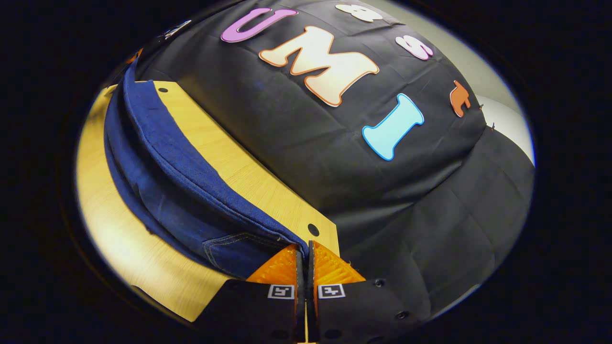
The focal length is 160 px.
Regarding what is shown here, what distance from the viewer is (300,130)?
477 millimetres

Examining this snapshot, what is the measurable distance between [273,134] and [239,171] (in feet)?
0.583

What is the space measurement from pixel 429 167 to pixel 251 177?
0.781 m

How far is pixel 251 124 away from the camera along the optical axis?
0.474 m

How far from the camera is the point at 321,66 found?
365 millimetres

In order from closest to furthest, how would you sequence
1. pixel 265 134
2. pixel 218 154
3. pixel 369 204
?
pixel 218 154
pixel 265 134
pixel 369 204

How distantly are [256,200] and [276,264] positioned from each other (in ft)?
1.149

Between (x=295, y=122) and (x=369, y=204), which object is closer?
(x=295, y=122)

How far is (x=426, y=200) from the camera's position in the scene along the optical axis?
61.2 centimetres

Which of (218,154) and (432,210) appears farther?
(432,210)

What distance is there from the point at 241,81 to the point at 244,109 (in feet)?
0.380

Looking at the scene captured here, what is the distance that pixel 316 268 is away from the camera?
0.085m

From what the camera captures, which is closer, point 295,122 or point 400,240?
point 295,122

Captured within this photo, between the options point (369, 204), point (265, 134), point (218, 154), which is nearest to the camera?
point (218, 154)

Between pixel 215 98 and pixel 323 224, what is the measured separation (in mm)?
720

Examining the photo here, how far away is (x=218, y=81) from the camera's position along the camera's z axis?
1.253ft

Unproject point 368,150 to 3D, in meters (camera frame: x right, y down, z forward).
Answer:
(0.224, -0.105, 0.513)

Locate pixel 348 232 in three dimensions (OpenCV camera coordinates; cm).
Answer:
(21.5, 33.2, 72.1)

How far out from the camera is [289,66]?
0.364m

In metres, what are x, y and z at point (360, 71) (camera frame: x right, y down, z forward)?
(0.178, -0.392, 0.373)

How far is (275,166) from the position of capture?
1.826 feet

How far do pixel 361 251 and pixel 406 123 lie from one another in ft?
2.338

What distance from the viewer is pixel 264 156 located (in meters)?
0.538
